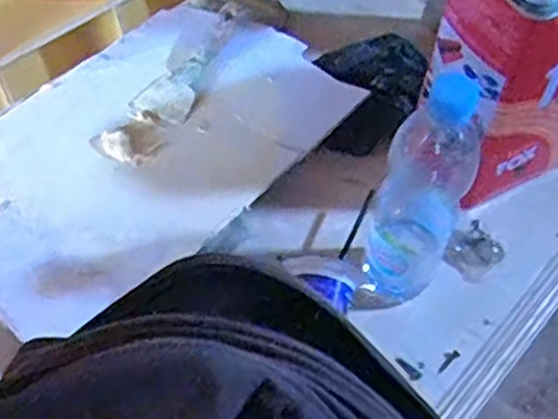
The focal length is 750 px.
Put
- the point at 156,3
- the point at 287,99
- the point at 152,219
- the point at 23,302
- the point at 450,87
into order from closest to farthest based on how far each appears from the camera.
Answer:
the point at 450,87 → the point at 23,302 → the point at 152,219 → the point at 287,99 → the point at 156,3

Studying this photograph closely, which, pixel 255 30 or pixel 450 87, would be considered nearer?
pixel 450 87

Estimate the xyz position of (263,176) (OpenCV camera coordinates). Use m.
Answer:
(-0.015, -0.032, 0.729)

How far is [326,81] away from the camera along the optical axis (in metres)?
0.806

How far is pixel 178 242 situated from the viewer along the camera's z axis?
68.2 cm

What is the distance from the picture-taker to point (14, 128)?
0.773m

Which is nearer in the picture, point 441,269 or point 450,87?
point 450,87

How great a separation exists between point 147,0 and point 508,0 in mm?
1615

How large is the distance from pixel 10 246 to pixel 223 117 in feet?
0.786

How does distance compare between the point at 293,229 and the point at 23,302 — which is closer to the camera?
the point at 23,302

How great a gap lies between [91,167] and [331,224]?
0.794 ft

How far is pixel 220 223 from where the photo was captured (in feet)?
2.263

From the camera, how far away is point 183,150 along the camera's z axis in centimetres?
75.8

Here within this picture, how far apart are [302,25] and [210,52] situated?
19.3 cm

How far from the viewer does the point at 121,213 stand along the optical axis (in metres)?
0.712

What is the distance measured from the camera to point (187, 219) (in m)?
0.702

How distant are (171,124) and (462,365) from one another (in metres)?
0.372

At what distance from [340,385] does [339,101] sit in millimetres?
481

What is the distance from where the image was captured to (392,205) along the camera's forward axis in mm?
627

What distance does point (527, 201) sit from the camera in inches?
29.49

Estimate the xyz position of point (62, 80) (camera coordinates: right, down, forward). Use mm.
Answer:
(-231, -138, 819)

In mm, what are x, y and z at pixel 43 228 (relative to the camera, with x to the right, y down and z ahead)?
(-214, 17, 694)

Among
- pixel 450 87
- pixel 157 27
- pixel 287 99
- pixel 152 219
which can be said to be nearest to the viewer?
pixel 450 87
